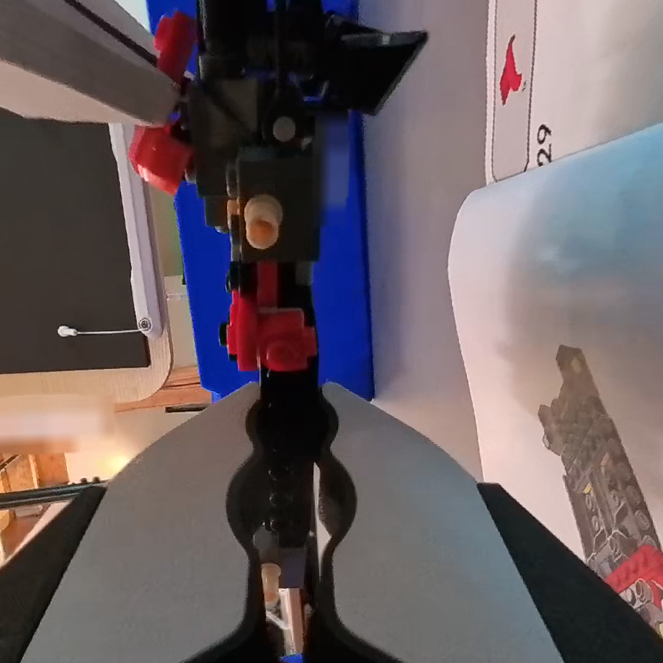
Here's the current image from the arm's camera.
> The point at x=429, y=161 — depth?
243 mm
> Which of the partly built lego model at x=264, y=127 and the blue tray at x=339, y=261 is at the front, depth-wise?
the partly built lego model
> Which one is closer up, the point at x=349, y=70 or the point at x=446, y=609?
the point at x=446, y=609
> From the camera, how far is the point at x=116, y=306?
545 mm
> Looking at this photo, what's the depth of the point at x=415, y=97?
258 mm
